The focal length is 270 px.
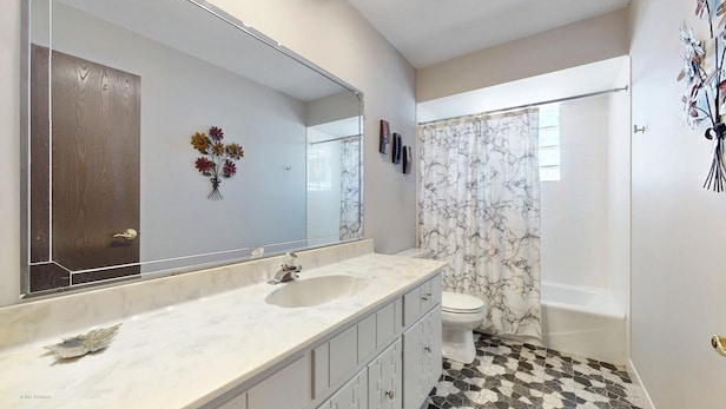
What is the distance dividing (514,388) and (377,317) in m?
1.29

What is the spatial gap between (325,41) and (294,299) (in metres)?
1.46

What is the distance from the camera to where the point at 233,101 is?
1.20 metres

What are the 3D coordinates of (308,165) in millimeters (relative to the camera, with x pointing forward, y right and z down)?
(1599, -322, -227)

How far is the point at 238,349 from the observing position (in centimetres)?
66

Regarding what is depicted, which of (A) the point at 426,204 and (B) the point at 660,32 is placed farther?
(A) the point at 426,204

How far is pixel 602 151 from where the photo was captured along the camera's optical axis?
2645 mm

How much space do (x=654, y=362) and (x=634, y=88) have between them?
62.0 inches

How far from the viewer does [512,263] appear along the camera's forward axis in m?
2.33

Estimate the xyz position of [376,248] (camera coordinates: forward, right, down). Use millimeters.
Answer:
(2078, 100, 329)

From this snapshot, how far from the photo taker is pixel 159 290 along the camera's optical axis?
35.7 inches

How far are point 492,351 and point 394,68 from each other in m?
2.40

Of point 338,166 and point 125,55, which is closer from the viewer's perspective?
point 125,55

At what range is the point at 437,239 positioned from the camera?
2.63m

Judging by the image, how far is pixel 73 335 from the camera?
716 millimetres

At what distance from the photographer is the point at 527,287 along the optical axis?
2252mm

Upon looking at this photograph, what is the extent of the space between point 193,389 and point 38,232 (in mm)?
636

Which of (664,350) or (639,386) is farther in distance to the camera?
(639,386)

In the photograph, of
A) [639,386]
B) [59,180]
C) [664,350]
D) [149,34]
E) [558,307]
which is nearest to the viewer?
[59,180]

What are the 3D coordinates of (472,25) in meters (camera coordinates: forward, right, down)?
(2.03, 0.79, -1.31)

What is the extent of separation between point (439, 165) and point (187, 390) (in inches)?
98.9

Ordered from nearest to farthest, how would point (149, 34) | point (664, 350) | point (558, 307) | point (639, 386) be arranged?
point (149, 34), point (664, 350), point (639, 386), point (558, 307)

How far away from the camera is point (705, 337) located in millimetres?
973
